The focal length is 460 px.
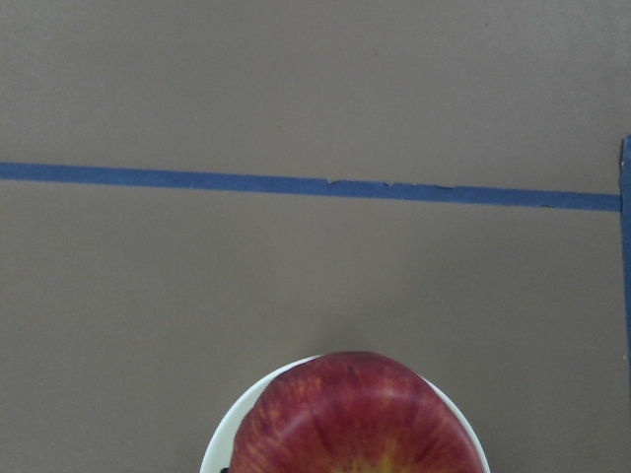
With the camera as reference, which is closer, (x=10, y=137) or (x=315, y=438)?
(x=315, y=438)

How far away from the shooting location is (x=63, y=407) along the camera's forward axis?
23.3 cm

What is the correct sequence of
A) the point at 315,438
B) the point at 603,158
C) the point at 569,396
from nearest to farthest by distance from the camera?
the point at 315,438 → the point at 569,396 → the point at 603,158

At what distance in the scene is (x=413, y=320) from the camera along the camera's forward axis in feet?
0.791

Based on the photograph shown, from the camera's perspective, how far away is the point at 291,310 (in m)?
0.241

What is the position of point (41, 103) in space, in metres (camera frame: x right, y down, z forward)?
(-0.155, -0.076, 0.258)

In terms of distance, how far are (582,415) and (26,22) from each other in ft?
1.237

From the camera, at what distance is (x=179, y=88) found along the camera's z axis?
260 millimetres

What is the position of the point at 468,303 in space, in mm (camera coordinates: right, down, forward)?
(81, 34, 243)

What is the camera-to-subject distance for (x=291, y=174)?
25.3 cm

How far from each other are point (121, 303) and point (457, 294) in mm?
178

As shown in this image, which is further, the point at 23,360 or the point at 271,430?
the point at 23,360

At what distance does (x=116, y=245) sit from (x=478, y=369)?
0.662 feet

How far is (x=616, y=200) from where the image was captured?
254 millimetres

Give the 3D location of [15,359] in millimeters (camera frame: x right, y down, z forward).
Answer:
(-156, 63, 237)

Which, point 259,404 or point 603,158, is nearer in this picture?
point 259,404

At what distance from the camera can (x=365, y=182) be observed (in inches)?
9.93

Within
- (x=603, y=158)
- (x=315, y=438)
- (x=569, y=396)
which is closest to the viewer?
(x=315, y=438)

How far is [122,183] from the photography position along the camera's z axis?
251 millimetres

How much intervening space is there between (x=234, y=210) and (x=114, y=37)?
12.5 cm

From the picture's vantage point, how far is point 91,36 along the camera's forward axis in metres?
0.265

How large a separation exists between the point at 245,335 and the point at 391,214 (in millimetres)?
101

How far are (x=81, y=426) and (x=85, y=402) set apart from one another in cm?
1.2
